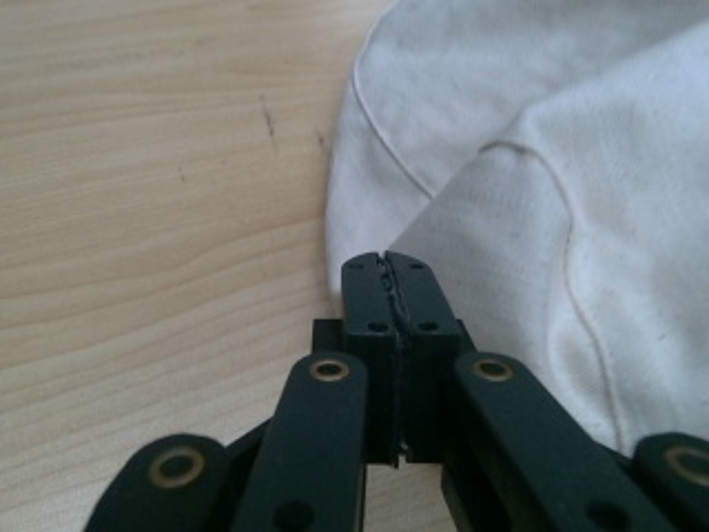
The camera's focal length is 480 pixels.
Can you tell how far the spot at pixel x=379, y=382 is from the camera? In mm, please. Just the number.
81
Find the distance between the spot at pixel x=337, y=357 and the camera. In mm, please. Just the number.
77
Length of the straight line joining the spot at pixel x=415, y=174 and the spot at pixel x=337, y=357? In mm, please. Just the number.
142
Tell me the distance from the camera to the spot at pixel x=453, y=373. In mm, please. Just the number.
73
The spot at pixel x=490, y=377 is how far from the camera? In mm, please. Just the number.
71
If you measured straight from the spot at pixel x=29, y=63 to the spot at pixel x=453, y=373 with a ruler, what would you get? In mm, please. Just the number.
269
